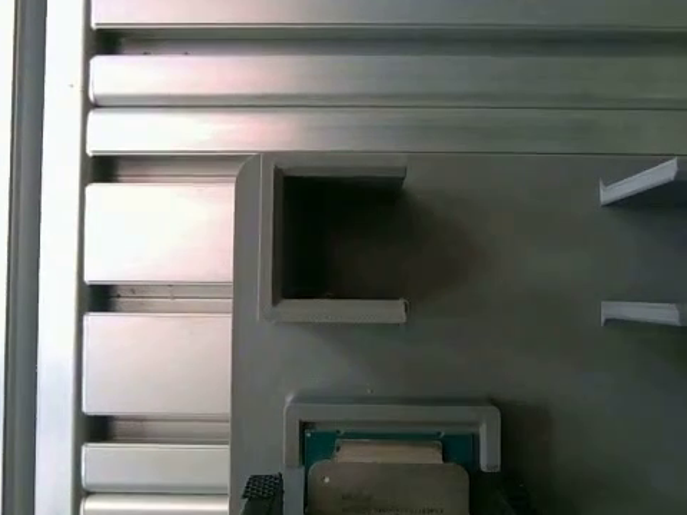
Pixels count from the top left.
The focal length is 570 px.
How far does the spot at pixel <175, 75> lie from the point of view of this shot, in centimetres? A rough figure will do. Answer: 18
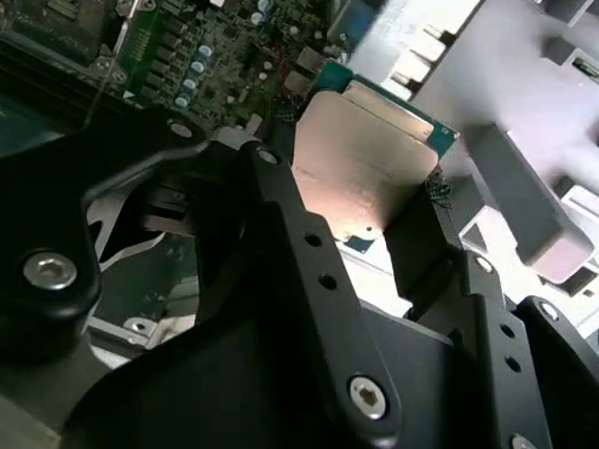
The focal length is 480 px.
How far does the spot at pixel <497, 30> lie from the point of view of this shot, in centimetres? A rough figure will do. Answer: 31
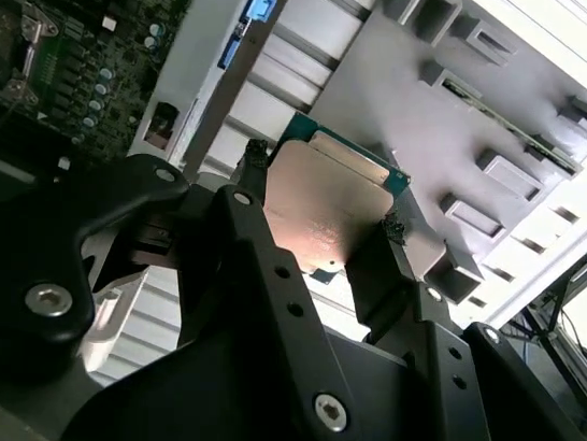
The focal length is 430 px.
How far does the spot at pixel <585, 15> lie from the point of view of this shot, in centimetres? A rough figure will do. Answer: 31
